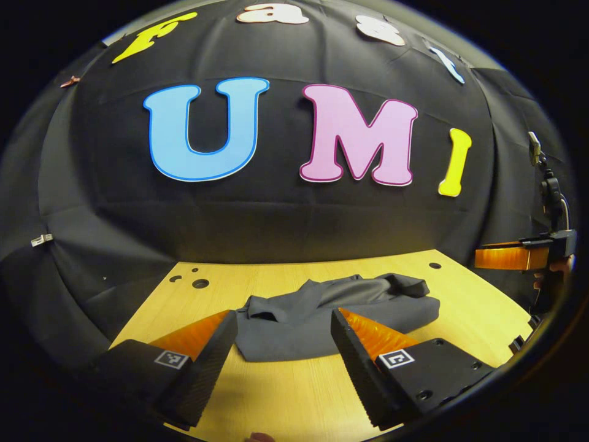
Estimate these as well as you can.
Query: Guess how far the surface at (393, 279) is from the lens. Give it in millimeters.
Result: approx. 481 mm
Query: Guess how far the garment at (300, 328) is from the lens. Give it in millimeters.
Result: approx. 356 mm
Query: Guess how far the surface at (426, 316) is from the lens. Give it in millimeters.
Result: approx. 357 mm
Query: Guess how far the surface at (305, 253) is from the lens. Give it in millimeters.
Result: approx. 634 mm
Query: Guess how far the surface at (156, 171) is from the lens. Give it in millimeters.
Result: approx. 418 mm
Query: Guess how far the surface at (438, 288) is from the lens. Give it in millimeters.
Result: approx. 463 mm
